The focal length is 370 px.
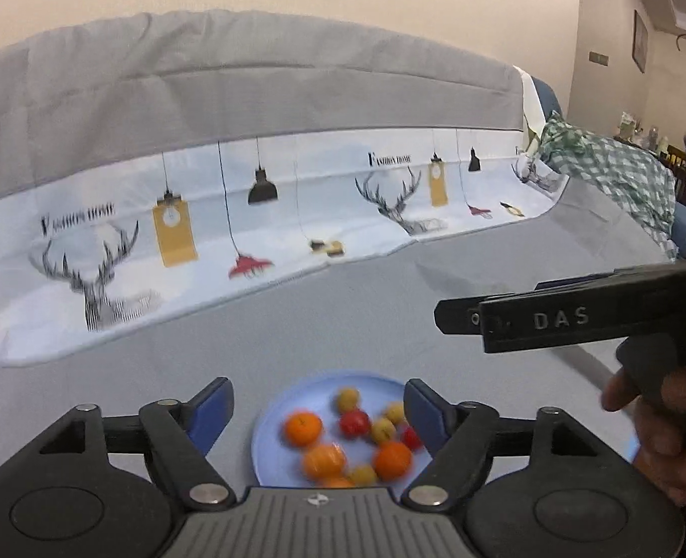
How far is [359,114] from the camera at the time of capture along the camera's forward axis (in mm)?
710

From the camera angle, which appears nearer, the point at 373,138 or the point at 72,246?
the point at 72,246

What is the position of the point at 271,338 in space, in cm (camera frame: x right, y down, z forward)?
(-9.1, 7.6, 46.7)

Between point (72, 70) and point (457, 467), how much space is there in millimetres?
641

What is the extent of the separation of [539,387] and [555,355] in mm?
81

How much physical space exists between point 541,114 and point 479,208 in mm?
585

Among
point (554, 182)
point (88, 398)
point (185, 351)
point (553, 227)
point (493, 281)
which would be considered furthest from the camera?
point (554, 182)

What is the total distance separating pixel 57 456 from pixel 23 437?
37.8 centimetres

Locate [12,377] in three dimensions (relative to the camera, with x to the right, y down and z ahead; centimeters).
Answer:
(-41.6, 11.9, 32.1)

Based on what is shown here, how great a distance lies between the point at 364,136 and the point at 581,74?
2.889 metres

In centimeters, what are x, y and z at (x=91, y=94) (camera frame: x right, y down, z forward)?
(-37.2, -28.4, 41.7)

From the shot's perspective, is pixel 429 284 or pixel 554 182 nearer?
pixel 429 284

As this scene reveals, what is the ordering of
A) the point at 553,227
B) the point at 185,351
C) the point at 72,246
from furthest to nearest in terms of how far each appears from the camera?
the point at 553,227
the point at 72,246
the point at 185,351

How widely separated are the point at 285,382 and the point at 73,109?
50.0cm

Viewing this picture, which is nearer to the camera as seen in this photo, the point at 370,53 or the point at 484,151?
the point at 370,53

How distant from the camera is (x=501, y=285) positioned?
0.585 meters

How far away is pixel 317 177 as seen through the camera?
69.6 cm

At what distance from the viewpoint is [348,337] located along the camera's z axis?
0.484m

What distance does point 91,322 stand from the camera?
1.457ft

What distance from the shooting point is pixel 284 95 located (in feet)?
2.002

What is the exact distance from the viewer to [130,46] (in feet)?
1.413

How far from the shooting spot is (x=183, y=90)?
50.7cm

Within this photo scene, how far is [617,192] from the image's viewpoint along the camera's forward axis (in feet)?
2.905
